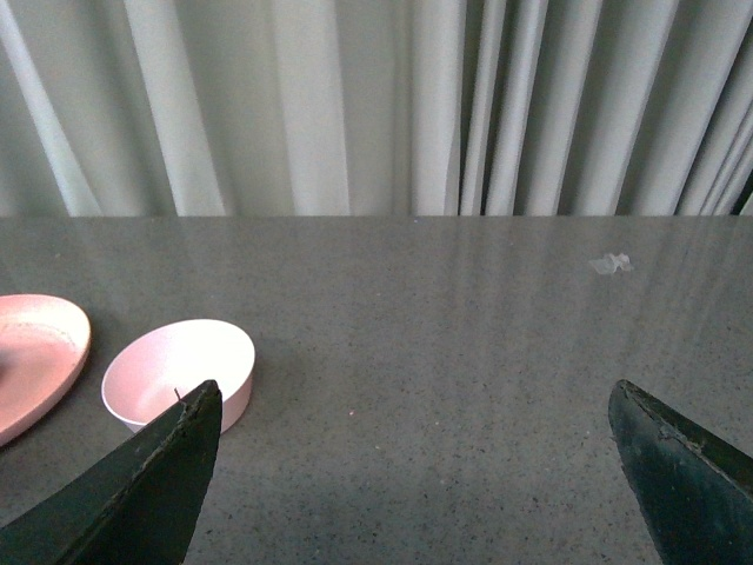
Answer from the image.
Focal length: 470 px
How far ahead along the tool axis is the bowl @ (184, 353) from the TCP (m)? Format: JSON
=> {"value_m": 0.262}
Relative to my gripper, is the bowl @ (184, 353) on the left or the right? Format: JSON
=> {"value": "left"}
